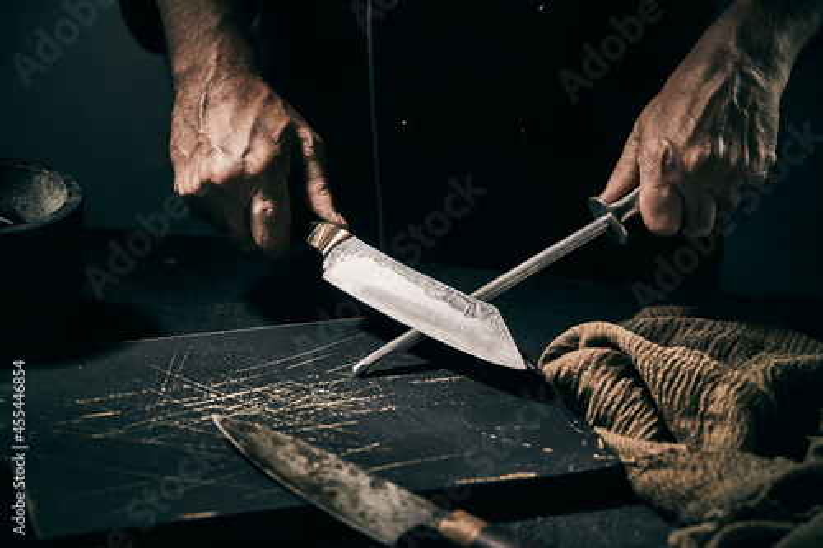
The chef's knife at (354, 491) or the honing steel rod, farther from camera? the honing steel rod
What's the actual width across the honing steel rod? 1.1 cm
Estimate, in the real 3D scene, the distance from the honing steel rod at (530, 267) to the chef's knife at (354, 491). 23.7 cm
